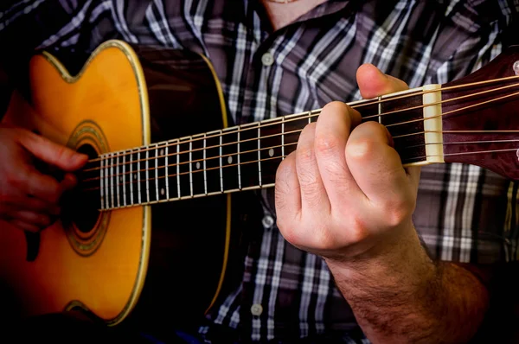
Not the length, the width: how wide is the guitar neck at pixel 244,153 in inches? Roughly is fine. approximately 2 inches
